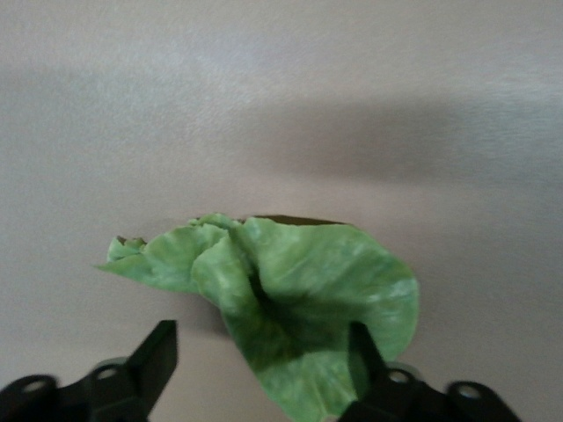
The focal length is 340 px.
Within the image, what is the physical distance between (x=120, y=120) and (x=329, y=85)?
0.297 ft

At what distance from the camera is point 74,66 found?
0.470 ft

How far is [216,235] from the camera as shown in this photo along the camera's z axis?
151 millimetres

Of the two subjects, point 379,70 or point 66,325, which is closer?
point 379,70

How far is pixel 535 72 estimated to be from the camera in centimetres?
12.7

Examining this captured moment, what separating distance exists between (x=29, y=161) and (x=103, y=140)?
4.0 centimetres

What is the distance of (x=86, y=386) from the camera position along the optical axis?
10.4cm

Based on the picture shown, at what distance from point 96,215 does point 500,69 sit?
183 mm

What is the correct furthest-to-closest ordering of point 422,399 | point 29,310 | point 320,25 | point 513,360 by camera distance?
point 29,310 > point 513,360 > point 320,25 > point 422,399

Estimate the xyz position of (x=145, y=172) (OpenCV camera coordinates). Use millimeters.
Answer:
(-63, -19, 153)

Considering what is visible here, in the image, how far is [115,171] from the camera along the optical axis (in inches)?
6.09

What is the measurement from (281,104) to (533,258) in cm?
12.6

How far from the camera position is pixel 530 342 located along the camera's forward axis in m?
0.157

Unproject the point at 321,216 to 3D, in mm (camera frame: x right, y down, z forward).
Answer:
(16, 1, 151)

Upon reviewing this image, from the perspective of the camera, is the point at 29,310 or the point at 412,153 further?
the point at 29,310

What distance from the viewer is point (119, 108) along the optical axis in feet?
0.480

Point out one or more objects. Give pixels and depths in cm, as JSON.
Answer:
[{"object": "crumpled lettuce", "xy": [290, 303], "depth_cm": 15.4}]

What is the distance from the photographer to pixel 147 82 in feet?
0.466
